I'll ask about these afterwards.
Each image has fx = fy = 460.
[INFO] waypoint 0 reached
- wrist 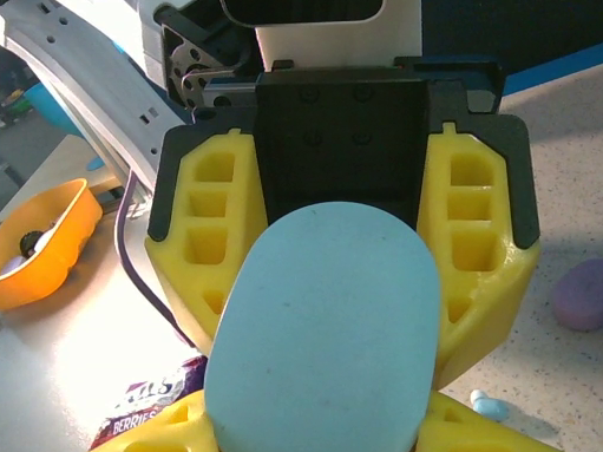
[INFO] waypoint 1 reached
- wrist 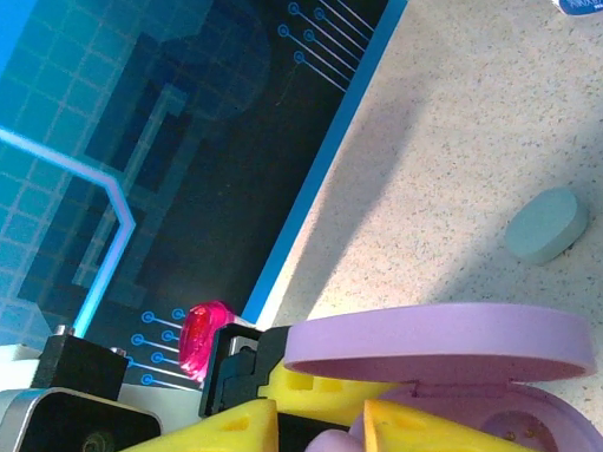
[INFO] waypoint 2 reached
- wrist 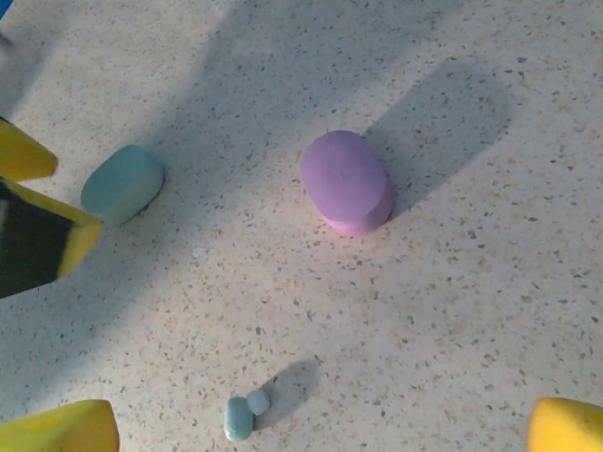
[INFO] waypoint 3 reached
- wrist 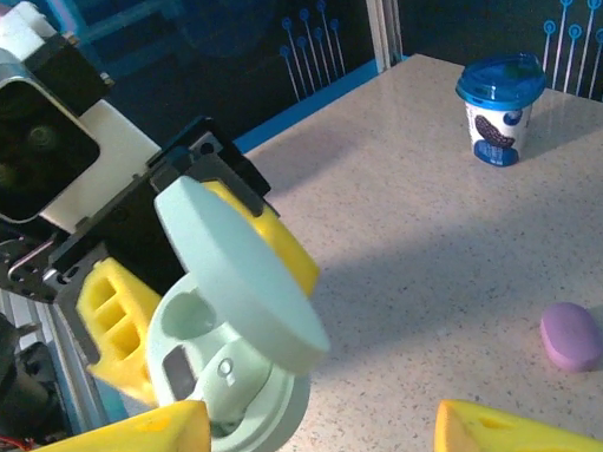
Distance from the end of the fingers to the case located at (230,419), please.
I'd put it at 2.8 cm.

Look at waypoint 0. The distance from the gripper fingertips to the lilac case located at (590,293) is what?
It measures 31.2 cm.

